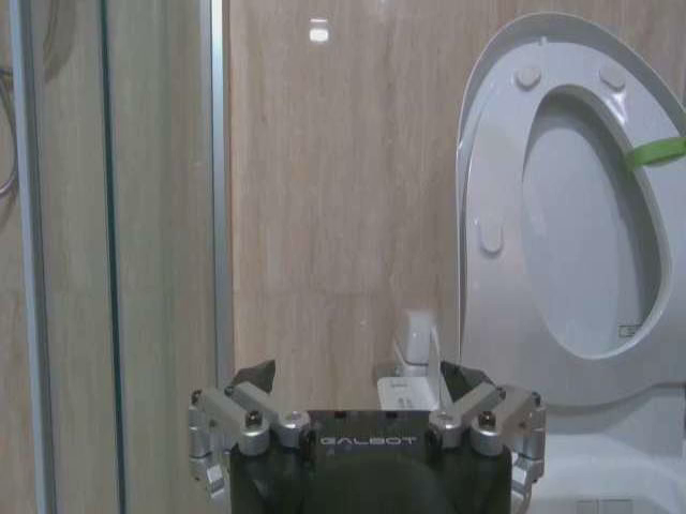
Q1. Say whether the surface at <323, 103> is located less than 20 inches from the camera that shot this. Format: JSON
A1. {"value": false}

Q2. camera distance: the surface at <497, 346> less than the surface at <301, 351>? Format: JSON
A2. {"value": true}

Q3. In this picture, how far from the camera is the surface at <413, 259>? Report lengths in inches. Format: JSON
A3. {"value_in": 32.7}

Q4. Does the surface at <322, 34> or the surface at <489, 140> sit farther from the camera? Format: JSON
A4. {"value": "surface at <322, 34>"}

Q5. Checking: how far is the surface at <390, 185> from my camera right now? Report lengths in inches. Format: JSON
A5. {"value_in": 32.2}

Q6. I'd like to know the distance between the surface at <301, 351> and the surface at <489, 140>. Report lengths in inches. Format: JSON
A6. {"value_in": 20.8}

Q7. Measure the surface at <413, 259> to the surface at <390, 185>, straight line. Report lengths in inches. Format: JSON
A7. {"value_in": 5.6}

